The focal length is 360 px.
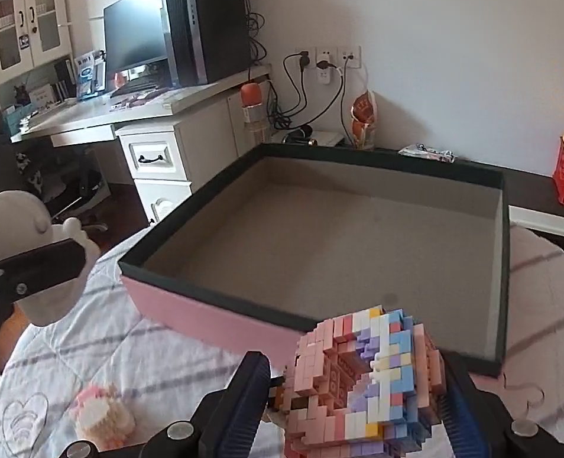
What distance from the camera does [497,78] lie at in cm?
97.4

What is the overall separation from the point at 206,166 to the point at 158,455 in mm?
1165

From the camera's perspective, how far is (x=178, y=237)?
0.332m

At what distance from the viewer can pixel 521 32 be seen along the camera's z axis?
0.850 metres

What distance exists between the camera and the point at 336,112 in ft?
4.365

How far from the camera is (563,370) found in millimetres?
180

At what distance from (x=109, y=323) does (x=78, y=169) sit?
1.734 m

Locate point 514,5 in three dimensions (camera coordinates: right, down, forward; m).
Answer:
(0.675, -0.741, 0.815)

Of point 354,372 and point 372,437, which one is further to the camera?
point 354,372

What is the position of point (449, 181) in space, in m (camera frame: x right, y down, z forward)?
(0.167, -0.052, 0.340)

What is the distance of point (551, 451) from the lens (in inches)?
1.95

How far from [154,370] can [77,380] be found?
0.247 ft

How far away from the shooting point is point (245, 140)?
128.4 centimetres

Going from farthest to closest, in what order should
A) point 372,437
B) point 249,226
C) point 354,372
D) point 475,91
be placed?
point 475,91, point 249,226, point 354,372, point 372,437

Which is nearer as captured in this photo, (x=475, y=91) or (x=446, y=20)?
(x=446, y=20)

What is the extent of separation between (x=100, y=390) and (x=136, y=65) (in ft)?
5.338

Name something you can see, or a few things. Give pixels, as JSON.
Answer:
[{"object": "box", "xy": [498, 278]}, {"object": "block model", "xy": [365, 387]}]

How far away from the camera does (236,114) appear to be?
1229 mm
